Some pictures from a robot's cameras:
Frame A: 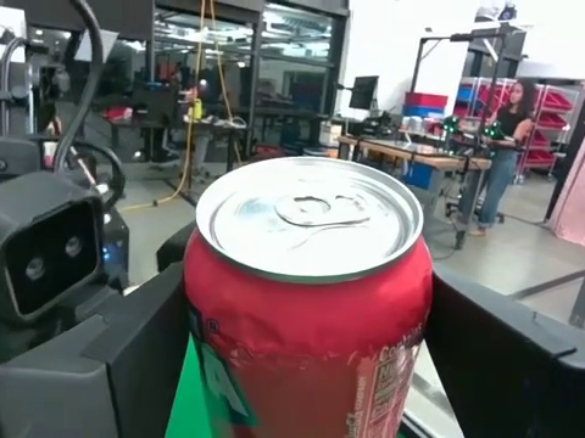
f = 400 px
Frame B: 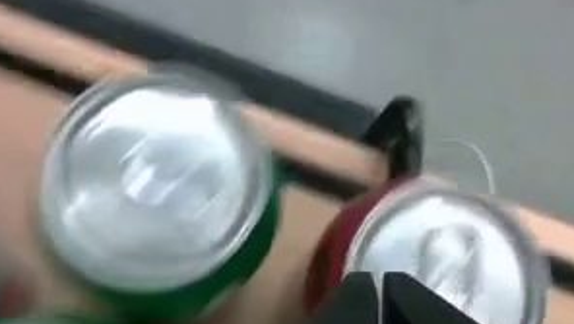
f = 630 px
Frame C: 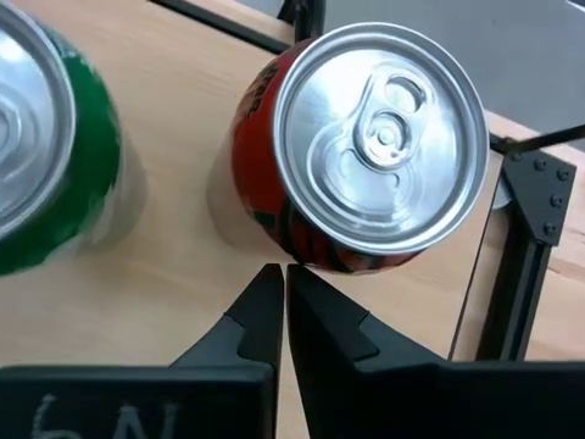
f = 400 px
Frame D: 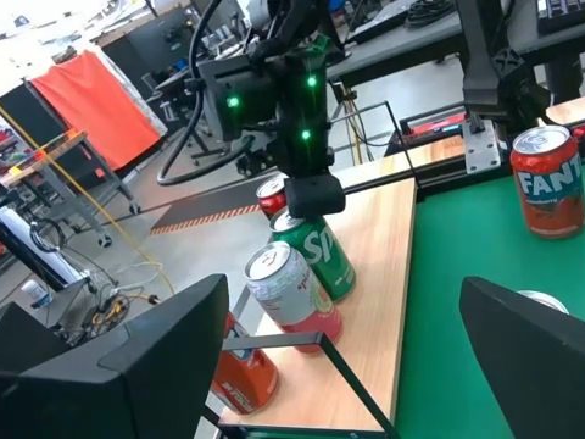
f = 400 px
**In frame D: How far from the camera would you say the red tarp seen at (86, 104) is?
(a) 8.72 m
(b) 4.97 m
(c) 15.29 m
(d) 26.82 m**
(b) 4.97 m

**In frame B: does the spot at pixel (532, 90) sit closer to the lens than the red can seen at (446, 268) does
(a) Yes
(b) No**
(b) No

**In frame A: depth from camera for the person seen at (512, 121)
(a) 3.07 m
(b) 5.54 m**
(a) 3.07 m

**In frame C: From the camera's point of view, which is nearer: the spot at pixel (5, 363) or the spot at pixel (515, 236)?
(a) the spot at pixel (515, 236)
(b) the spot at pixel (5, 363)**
(b) the spot at pixel (5, 363)

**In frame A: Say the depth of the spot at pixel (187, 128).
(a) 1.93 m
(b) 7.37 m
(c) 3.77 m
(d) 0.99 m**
(c) 3.77 m

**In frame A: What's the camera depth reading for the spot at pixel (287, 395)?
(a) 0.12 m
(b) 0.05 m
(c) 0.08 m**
(c) 0.08 m

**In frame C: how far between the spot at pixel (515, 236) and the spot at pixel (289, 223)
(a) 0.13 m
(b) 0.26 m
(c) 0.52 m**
(b) 0.26 m

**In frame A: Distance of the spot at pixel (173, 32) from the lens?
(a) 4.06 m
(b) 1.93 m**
(a) 4.06 m

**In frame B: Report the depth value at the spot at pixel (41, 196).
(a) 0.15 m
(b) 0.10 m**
(a) 0.15 m

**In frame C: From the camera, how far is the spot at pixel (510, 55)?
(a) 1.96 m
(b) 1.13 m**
(b) 1.13 m

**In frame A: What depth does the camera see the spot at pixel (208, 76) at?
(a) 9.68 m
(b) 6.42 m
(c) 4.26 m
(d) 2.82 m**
(c) 4.26 m

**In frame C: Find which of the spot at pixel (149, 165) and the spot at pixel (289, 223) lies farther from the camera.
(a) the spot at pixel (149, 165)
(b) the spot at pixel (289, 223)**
(a) the spot at pixel (149, 165)

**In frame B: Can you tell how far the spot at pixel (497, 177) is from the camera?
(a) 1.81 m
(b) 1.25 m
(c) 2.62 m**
(b) 1.25 m

